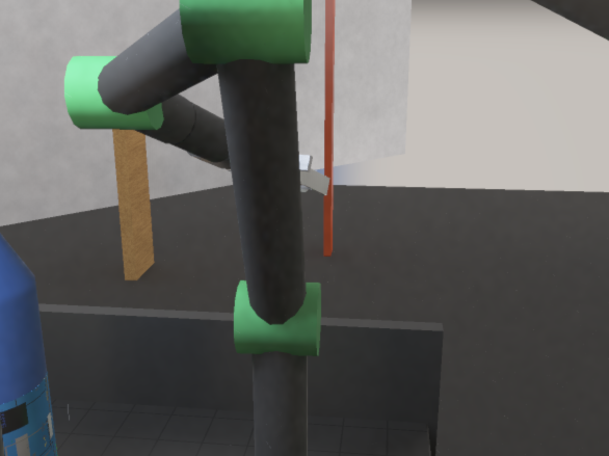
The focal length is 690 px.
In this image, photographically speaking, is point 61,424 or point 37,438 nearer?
point 37,438

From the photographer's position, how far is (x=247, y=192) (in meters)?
0.419

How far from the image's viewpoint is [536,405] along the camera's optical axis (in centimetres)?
197.5

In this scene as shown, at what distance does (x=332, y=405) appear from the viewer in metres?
0.751

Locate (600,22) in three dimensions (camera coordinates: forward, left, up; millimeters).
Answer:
(202, -87, 61)

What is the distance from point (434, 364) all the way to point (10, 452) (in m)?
0.416

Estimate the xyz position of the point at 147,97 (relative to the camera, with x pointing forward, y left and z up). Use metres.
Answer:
(0.464, 0.106, 0.089)

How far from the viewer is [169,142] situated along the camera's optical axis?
586 millimetres

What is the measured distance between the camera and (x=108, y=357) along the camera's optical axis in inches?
30.24

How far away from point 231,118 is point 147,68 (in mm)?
82

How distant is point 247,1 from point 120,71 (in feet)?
0.543

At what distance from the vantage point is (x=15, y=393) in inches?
19.60

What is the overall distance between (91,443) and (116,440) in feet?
0.083

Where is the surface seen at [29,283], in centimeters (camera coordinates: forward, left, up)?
(50.3, 20.1, -4.0)

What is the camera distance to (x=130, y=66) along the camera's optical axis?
44.9 cm

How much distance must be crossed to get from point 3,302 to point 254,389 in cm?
19.5

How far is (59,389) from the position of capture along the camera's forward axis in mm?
788

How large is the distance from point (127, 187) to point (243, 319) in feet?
7.956

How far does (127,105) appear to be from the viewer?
0.491 m
